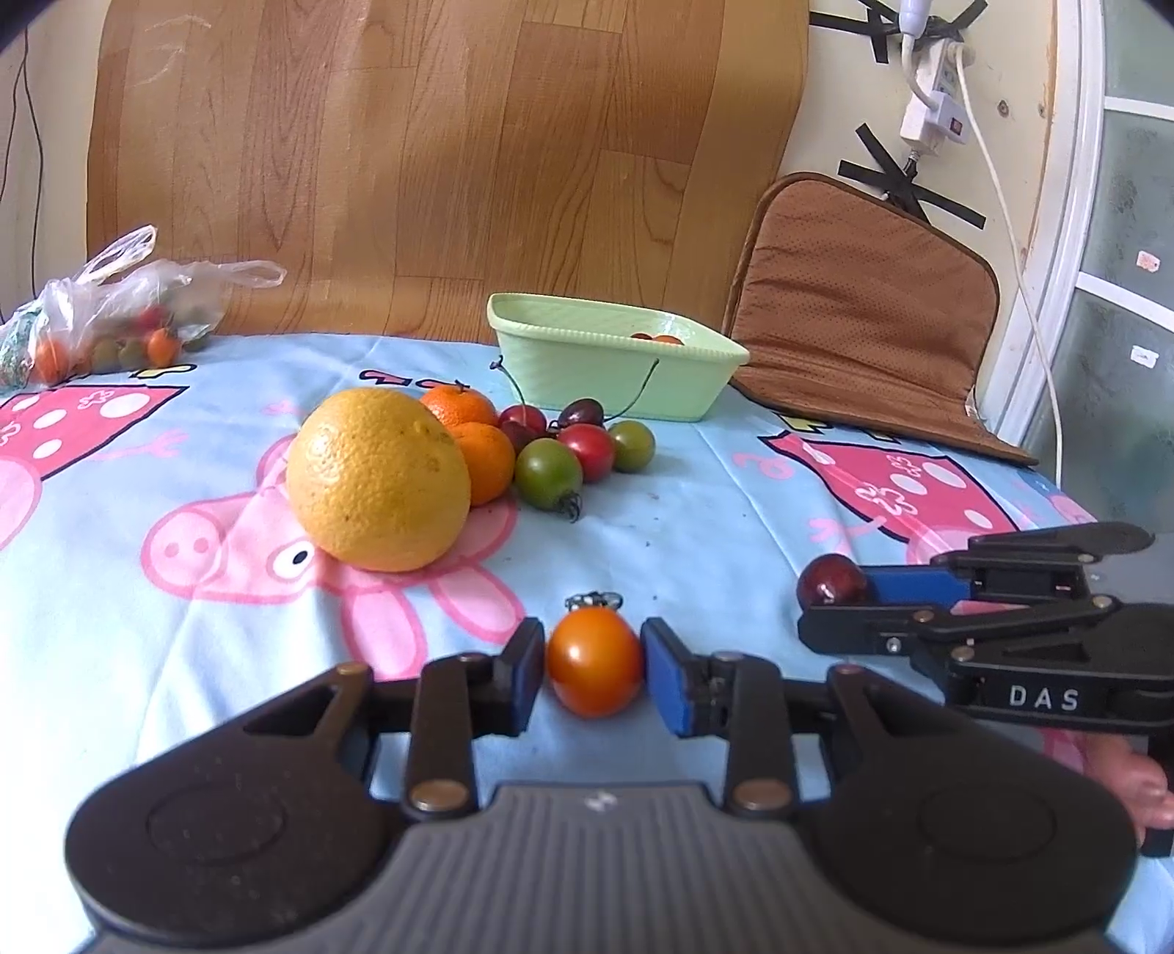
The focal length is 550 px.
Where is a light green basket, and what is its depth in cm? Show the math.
Pixel: (617, 368)
Endpoints: (499, 347), (735, 372)
Size in the image = sqrt((735 - 499)^2 + (372 - 347)^2) = 237 px
True size ≈ 15.3 cm
Depth = focal length * true size / size in the image = 550 * 15.3 / 237 = 35.5 cm
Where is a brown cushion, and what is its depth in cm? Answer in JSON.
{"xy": [866, 316], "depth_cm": 53.3}
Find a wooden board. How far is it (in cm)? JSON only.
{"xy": [441, 147], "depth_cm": 40.3}
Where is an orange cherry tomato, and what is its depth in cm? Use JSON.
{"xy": [595, 661], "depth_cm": 13.3}
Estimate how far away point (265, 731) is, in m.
0.070
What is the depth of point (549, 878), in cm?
4.6
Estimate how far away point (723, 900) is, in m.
0.043
